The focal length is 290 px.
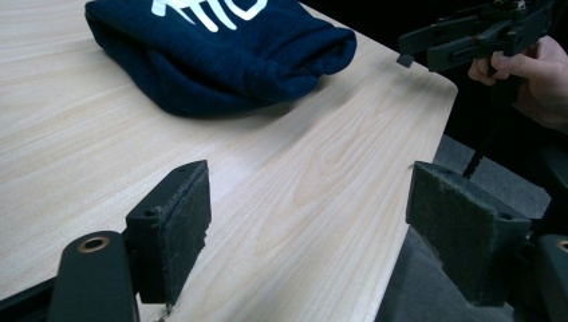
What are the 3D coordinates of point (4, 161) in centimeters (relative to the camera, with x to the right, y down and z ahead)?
(-14.9, 0.0, 15.4)

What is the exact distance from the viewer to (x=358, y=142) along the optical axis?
0.252 meters

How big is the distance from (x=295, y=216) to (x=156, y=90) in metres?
0.137

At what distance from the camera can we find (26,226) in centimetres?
13.5

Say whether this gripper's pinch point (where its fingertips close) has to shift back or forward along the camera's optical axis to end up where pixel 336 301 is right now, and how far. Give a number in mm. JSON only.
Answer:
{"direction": "forward", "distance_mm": 37}

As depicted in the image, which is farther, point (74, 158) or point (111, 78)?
point (111, 78)

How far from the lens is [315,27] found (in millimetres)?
286

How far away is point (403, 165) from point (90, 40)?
29.1cm

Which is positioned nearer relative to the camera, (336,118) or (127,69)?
(127,69)

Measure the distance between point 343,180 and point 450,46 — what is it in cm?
17.8

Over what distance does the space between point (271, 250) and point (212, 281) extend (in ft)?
0.115

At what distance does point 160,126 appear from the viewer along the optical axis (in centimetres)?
20.2

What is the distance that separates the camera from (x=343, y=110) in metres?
0.282

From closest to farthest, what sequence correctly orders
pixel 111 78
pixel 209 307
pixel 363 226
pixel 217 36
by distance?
pixel 209 307, pixel 363 226, pixel 111 78, pixel 217 36

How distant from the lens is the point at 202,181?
0.291 ft

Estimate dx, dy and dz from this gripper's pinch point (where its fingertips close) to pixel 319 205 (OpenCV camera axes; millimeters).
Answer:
(14, 22, 78)

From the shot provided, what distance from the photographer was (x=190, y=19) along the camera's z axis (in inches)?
9.57

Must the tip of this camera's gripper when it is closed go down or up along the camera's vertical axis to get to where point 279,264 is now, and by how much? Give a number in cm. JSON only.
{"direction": "down", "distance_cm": 4.8}

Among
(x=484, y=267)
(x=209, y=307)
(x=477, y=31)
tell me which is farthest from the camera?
(x=477, y=31)

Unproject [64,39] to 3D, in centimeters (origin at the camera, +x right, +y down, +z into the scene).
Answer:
(-18.3, -10.2, 24.1)

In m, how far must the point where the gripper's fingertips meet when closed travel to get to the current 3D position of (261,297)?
0.069

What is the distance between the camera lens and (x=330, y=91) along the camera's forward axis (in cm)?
30.0

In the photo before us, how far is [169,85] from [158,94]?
1.9 cm

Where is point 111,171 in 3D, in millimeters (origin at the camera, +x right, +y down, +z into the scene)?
(-100, 6, 168)

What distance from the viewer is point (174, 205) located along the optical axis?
2.84 inches

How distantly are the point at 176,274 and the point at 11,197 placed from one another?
128 mm

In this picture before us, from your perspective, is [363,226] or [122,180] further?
[363,226]
